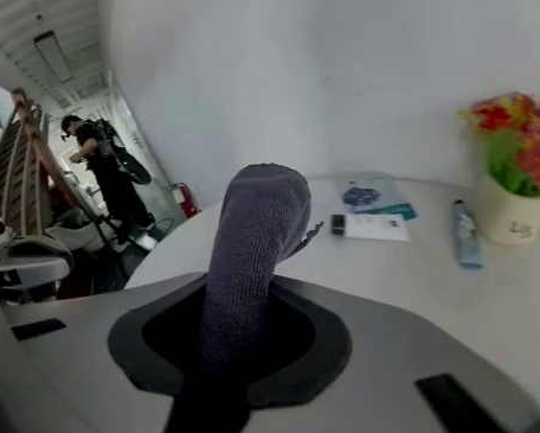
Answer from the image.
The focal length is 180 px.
Is the camera closer to the blue-and-white booklet @ (x=373, y=198) than to the dark grey cloth @ (x=249, y=267)? Answer yes or no.
=> No.
What's the distance from my viewpoint to the person @ (x=107, y=172)?
=> 52.5 inches.
How much is the distance from the blue-and-white booklet @ (x=373, y=198) to the person @ (x=107, y=172)?
=> 84.2 inches.
How far would I have to move to get from the point at (x=365, y=249) to the point at (x=333, y=99) in a straight line?
=> 11.7 inches.
For this image, determine the depth of the point at (x=333, y=99).
=> 13.0 inches.
Which sits further from the lens, the point at (x=229, y=55) or the point at (x=155, y=275)?
=> The point at (x=229, y=55).
Estimate, in the real 3D scene, the distance from the point at (x=285, y=140) to the dark grey cloth @ (x=249, y=267).
=> 18.7 inches.
Give me the range from the camera to the point at (x=365, y=249).
=> 10.4 inches.
